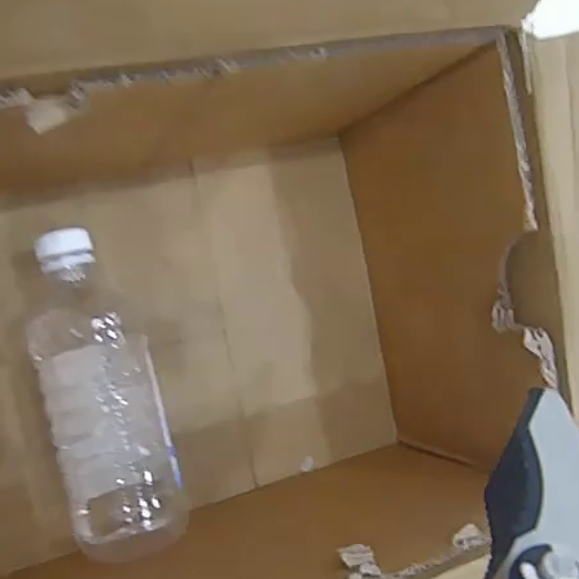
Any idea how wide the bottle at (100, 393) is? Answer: About 6.2 cm, judging by the image.
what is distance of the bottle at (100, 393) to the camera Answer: About 33.2 cm from the camera.
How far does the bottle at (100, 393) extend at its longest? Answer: Around 18.3 cm long.
